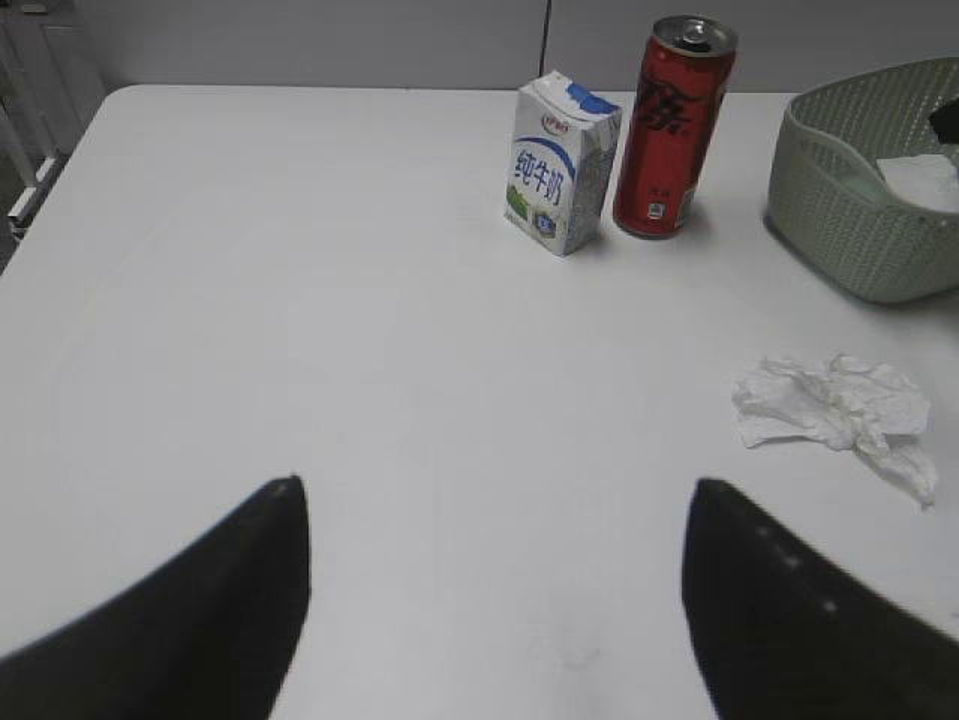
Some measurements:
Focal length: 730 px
Considering only down and up in the image, which one backs the gripper off from the milk carton at [567, 128]? -> down
As pictured, are the gripper fingers to the right or the left of the paper at [844, 404]? -> left
The spot occupied by the basket at [887, 248] is where the paper at [844, 404] needs to end up; what move in the camera's left/right, up/down and forward/back directions gets it there? Report lengths in mm. Use signs: + is left and down and forward. -> -42, -92, 32
Tell me: right or left, which direction moves the gripper away from the milk carton at [567, 128]? -> left
